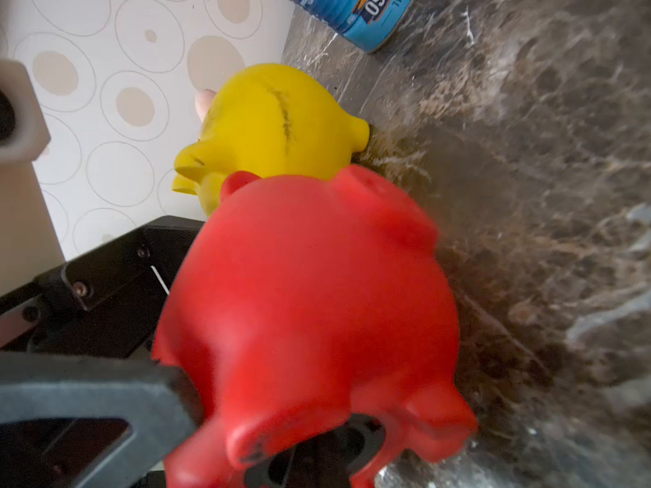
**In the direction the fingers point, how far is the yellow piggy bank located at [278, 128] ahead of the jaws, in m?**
0.122

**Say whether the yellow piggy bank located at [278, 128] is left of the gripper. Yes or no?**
Yes.

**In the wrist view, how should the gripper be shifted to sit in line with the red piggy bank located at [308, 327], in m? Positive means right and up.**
[-0.003, +0.046]

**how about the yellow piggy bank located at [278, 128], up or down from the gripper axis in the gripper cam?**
up

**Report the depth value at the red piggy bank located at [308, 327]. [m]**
0.071

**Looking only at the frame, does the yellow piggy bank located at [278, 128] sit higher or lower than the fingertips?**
Higher.

